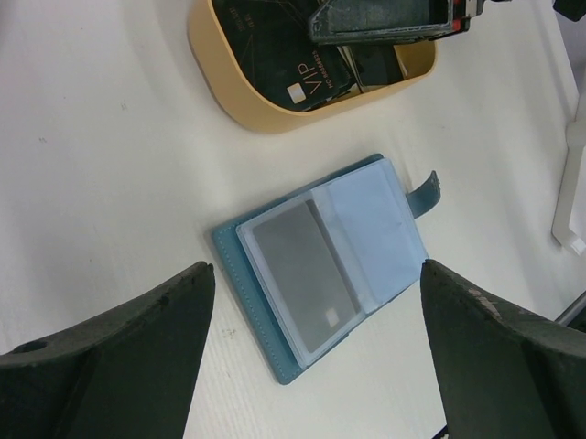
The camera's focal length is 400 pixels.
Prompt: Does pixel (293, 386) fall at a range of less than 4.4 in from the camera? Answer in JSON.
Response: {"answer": false}

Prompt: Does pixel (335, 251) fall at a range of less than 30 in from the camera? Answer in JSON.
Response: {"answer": true}

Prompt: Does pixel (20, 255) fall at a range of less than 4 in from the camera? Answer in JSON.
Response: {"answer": false}

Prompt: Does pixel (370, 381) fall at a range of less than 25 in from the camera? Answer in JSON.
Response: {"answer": true}

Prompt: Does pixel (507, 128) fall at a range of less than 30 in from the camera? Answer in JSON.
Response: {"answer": true}

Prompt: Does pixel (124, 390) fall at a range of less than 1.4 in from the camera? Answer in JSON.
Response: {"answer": false}

